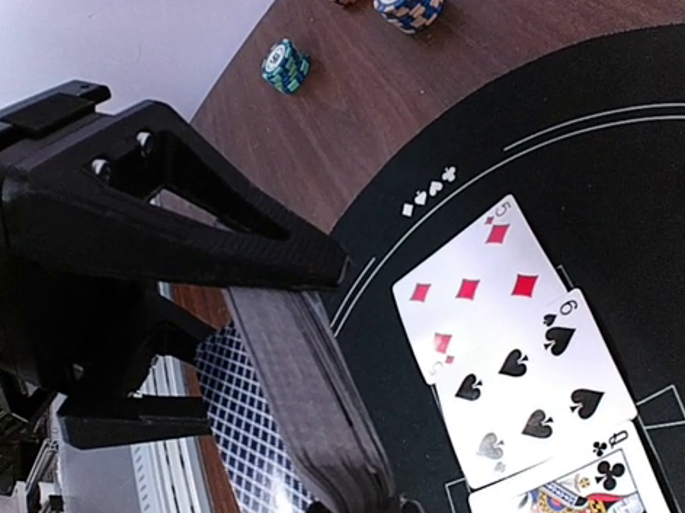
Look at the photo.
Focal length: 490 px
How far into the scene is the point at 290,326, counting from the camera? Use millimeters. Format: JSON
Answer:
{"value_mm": 103}
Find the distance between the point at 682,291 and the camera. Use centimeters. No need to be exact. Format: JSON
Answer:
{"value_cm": 16}
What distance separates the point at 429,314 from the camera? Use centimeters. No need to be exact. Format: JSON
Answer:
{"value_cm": 25}
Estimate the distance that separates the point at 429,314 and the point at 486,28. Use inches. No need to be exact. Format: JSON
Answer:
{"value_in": 7}
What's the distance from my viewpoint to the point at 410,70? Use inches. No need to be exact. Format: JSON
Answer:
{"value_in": 12}
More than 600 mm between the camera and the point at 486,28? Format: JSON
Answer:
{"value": false}
